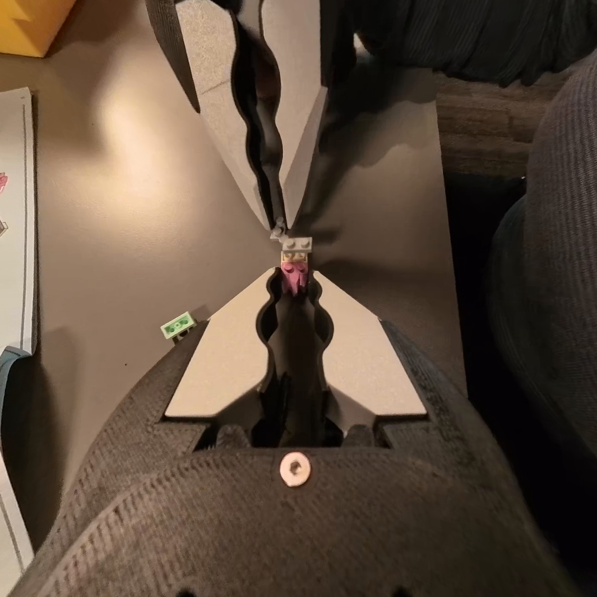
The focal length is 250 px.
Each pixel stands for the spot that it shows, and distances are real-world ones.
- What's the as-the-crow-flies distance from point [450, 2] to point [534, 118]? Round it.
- 61 inches.
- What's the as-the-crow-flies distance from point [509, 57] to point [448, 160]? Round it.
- 42 inches.
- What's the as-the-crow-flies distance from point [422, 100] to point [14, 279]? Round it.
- 12 inches.
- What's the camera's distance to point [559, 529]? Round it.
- 9 inches.
